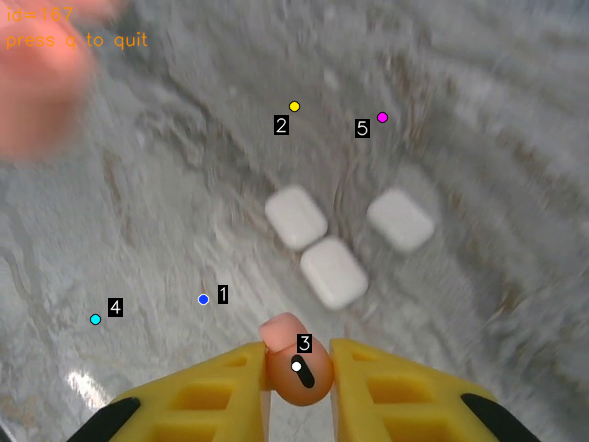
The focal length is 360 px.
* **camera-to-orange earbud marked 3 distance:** 80 mm
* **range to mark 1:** 322 mm
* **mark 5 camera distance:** 395 mm
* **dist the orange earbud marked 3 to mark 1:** 259 mm
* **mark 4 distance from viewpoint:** 318 mm
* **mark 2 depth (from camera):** 404 mm
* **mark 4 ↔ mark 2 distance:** 293 mm
